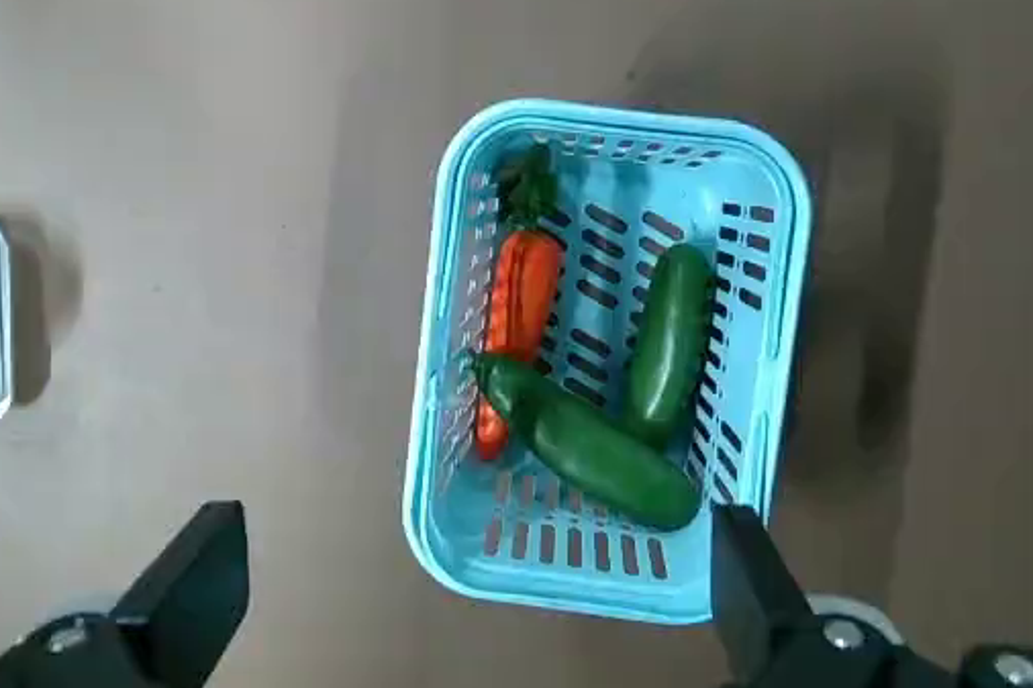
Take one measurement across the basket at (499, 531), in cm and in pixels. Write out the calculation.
Actual size ≈ 27.2 cm
Edges: (577, 611), (633, 110)
Size in pixels = √((633 − 577)² + (611 − 110)²) = 504 px
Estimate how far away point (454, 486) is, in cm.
50.8
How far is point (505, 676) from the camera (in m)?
0.597
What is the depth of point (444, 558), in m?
0.440
